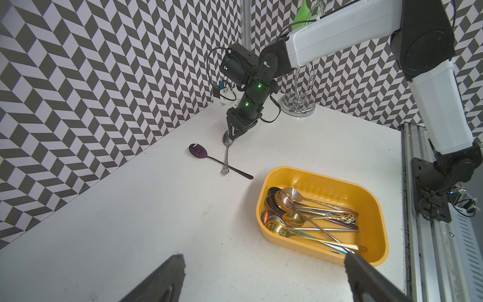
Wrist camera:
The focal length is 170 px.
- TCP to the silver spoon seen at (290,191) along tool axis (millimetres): 269
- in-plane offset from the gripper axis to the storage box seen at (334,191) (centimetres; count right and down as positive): +20, +16
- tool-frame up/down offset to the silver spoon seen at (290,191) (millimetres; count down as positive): +160
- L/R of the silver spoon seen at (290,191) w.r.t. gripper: right
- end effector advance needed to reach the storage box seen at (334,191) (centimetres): 27
